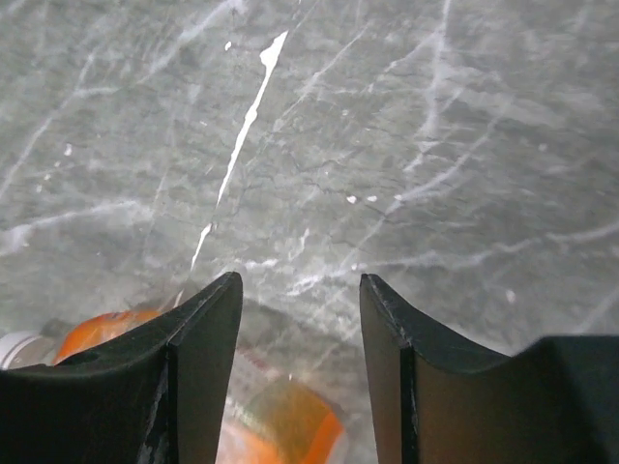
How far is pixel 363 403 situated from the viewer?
8.68 inches

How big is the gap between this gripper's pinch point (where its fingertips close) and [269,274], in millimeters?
83

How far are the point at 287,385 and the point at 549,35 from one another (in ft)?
0.70

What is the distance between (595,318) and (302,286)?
5.73 inches

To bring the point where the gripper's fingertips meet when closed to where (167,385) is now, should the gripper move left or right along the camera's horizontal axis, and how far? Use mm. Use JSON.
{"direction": "left", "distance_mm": 23}

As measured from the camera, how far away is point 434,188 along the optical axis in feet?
0.70

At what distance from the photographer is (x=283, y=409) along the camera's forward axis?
18.2cm

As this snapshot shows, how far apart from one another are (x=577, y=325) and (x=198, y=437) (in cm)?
18.8

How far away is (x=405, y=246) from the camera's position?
0.22m

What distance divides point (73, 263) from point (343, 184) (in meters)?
0.17

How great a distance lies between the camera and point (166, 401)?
0.251ft

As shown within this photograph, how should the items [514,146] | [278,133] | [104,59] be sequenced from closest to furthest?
1. [514,146]
2. [278,133]
3. [104,59]

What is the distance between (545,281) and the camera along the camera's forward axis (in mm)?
204

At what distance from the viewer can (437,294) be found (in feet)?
0.70

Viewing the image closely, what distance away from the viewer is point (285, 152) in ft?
0.75

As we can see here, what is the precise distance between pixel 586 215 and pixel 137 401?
0.21 meters

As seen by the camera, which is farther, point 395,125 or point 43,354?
point 43,354

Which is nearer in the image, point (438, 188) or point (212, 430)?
point (212, 430)

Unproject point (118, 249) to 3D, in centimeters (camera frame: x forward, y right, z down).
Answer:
(24.7, -11.2, 1.0)

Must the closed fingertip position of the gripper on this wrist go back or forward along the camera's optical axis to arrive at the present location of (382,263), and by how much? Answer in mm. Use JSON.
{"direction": "forward", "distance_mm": 69}

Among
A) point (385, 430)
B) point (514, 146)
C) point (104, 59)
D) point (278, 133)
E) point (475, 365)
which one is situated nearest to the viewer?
point (475, 365)

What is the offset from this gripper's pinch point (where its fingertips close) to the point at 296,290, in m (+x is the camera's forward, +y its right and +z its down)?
(0.078, -0.004, 0.014)

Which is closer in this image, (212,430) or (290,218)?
(212,430)

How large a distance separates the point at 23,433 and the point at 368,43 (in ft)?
0.73

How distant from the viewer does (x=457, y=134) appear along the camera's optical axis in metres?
0.21

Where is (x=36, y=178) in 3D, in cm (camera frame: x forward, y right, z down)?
(25.8, -16.7, -3.3)

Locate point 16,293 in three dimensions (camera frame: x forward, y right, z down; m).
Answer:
(0.261, -0.181, 0.038)
